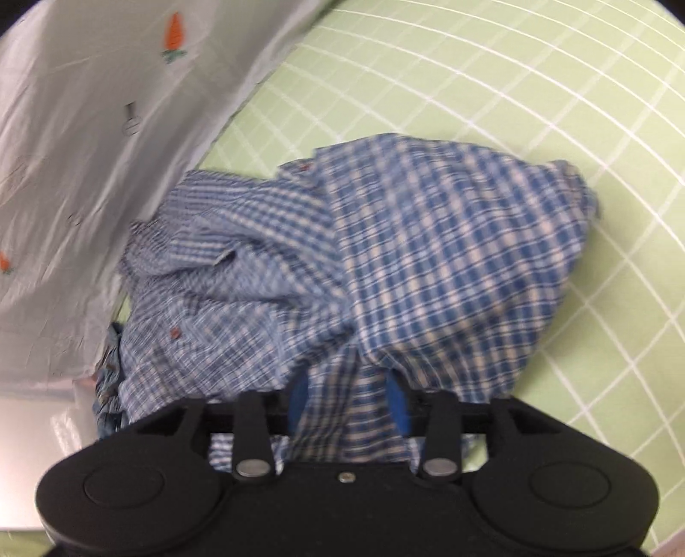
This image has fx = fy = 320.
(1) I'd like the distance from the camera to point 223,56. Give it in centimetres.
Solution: Approximately 30.8 cm.
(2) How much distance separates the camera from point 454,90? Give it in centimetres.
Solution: About 20.5 cm.
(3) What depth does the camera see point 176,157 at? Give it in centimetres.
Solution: 39.9 cm, roughly.
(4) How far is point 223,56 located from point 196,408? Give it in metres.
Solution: Roughly 0.441 m in a straight line.
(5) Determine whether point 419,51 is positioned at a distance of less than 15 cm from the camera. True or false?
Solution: False.
